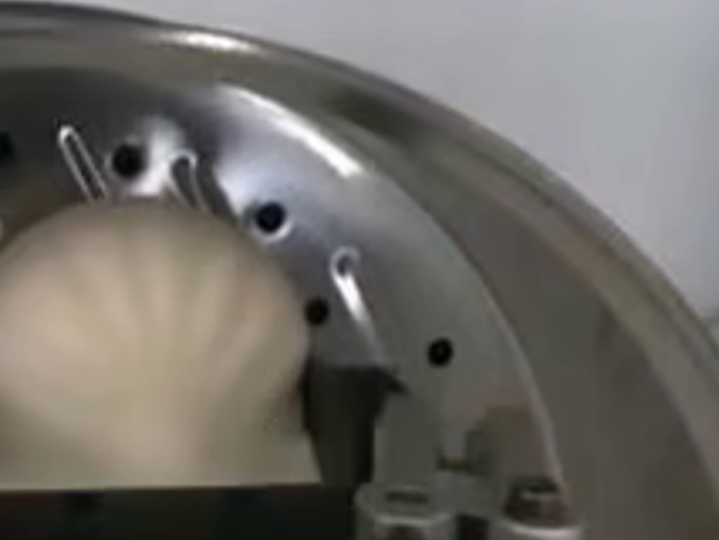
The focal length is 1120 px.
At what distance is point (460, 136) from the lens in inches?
7.36

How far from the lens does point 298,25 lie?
0.40 m

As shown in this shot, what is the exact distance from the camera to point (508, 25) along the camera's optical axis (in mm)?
433

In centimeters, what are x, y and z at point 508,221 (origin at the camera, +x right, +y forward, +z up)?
(2.6, 21.2, 0.9)

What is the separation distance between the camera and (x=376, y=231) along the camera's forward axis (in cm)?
26.3

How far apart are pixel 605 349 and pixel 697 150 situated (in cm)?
25.7

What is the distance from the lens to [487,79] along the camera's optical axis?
43.5cm

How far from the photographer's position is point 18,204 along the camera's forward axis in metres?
0.23

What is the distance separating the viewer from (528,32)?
43.7cm

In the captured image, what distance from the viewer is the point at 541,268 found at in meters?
0.23

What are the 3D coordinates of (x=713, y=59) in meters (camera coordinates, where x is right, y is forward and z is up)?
(0.136, 0.470, 0.084)

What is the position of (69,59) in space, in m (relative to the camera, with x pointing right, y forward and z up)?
(-0.043, 0.161, 0.032)

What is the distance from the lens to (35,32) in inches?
6.16

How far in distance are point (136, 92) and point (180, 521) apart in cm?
10.3
